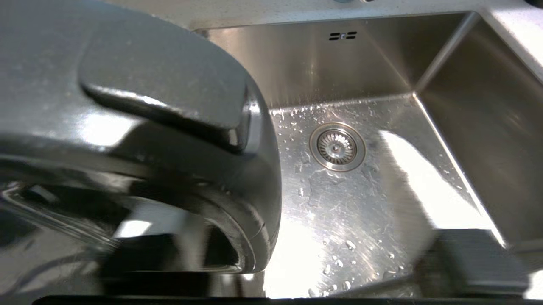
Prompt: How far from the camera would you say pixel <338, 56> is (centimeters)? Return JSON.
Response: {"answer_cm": 50.8}

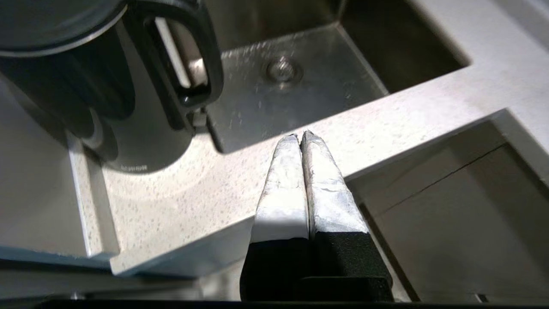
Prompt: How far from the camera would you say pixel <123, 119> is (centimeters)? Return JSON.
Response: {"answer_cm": 28.9}

